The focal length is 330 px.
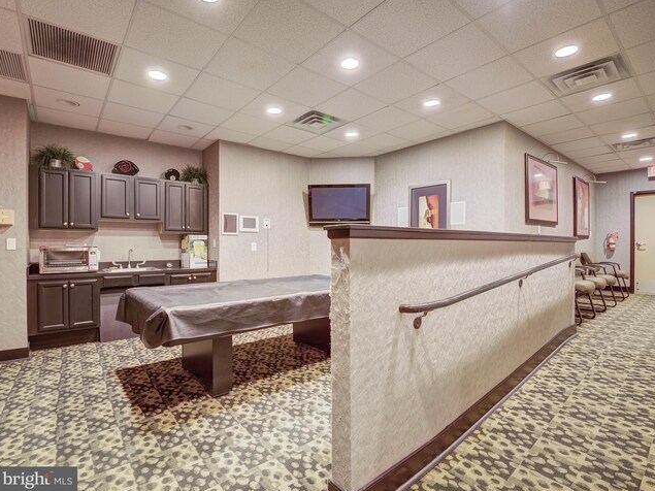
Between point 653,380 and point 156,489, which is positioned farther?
point 653,380

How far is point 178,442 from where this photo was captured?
2080mm

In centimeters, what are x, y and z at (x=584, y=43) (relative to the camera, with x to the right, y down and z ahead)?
(227, -178, 291)

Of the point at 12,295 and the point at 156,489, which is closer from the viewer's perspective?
the point at 156,489

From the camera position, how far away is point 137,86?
11.7ft

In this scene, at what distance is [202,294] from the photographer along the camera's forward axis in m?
2.99

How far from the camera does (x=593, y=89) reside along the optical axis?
3.77 m

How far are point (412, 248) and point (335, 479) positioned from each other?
1.16m

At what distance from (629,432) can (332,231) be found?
244cm

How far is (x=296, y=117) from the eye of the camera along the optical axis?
4562 mm

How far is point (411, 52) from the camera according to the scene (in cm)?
299

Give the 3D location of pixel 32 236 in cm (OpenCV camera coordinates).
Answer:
(-409, -12, 456)

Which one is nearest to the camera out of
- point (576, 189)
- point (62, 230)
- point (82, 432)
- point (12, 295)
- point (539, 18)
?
point (82, 432)

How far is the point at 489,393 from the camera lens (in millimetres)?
2400

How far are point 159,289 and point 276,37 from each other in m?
2.54

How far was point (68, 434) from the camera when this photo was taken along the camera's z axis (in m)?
2.15

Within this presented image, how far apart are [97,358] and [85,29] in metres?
3.28

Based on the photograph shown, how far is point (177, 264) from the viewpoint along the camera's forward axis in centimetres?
580

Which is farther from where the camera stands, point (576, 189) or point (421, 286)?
point (576, 189)

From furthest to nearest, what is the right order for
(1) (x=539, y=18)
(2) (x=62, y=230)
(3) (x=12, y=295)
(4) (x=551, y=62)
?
(2) (x=62, y=230) → (3) (x=12, y=295) → (4) (x=551, y=62) → (1) (x=539, y=18)

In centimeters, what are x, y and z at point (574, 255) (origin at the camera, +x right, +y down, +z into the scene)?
(305, 12, 408)

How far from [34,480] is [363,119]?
468 centimetres

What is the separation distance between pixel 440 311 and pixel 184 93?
3.65m
